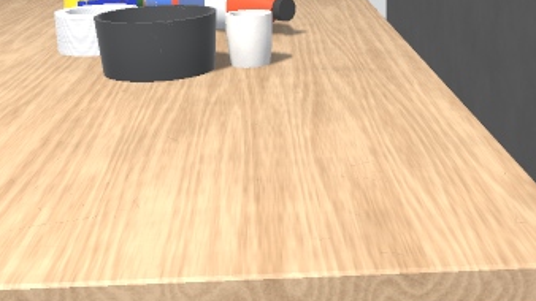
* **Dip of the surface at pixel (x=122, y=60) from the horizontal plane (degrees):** 85°
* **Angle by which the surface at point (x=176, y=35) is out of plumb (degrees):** 5°
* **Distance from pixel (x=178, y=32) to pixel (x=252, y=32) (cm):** 8.7 centimetres
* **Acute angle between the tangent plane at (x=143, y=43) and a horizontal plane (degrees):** 85°
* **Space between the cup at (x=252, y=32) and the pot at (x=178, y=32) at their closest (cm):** 0.9 centimetres
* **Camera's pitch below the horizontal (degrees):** 17°
